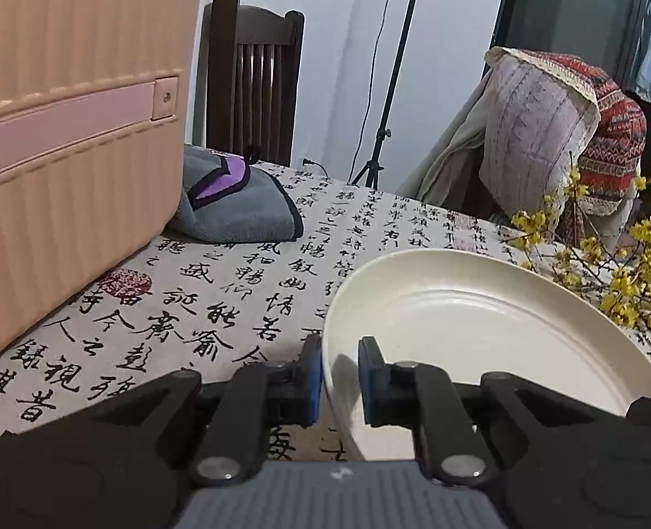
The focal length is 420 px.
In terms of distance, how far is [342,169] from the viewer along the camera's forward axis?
5.825 feet

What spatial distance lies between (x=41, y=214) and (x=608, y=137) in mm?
1113

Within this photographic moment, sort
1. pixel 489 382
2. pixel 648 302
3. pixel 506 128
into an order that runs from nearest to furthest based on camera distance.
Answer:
pixel 489 382, pixel 648 302, pixel 506 128

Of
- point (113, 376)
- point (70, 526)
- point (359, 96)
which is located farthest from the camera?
point (359, 96)

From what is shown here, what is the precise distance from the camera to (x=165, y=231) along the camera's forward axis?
360mm

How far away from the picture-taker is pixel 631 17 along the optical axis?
4.289 feet

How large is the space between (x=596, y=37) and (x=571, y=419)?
2.123 metres

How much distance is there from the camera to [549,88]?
823mm

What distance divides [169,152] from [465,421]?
0.288 meters

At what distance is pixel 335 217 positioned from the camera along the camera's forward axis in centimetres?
45.7

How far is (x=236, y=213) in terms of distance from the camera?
378mm

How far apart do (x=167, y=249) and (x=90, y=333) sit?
4.58 inches

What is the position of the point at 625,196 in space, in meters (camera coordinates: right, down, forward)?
(0.813, -0.176, 0.915)

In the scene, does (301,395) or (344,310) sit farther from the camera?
(344,310)

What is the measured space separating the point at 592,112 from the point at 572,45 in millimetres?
1127

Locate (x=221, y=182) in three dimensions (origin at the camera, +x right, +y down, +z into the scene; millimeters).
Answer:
(-106, -82, 411)

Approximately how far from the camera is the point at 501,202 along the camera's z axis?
96.4cm

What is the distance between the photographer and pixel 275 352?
0.858 feet

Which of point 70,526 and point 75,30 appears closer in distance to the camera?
point 70,526

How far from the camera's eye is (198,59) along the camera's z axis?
59.9 centimetres

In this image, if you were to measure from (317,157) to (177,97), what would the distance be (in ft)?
4.781

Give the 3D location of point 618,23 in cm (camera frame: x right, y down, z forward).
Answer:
(137.4, -111.8, 136.8)

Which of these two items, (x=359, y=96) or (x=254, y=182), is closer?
(x=254, y=182)
